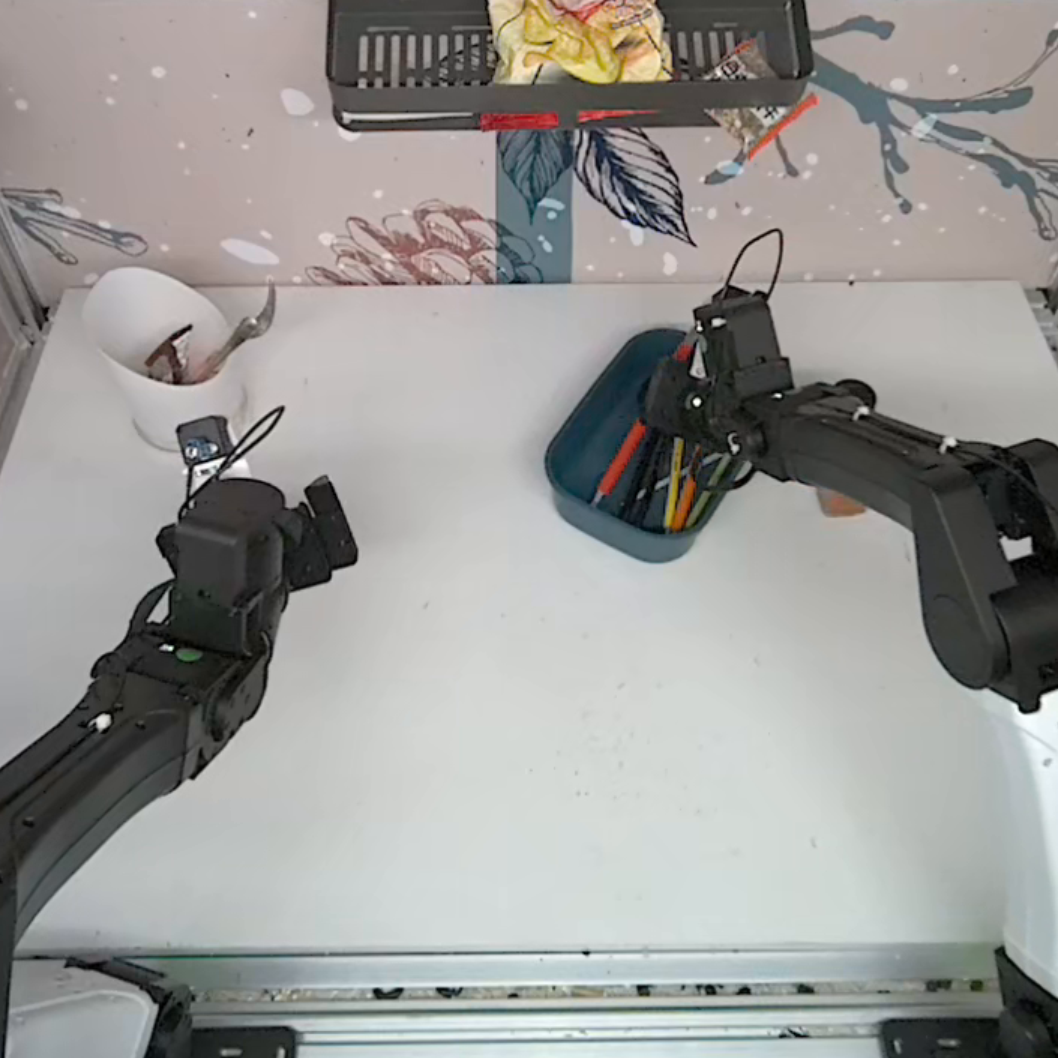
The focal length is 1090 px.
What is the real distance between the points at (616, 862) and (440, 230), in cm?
68.1
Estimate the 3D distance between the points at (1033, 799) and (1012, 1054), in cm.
18.3
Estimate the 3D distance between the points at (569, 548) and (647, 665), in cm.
13.4
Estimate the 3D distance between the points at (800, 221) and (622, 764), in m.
0.64
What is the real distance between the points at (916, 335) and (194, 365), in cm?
77.8
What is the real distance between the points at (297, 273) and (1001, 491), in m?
0.82
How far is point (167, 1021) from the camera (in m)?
0.67
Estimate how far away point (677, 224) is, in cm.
122.6
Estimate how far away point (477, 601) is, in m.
1.00
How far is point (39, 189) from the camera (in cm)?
117.2
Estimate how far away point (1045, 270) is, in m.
1.26
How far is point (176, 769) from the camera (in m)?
0.60
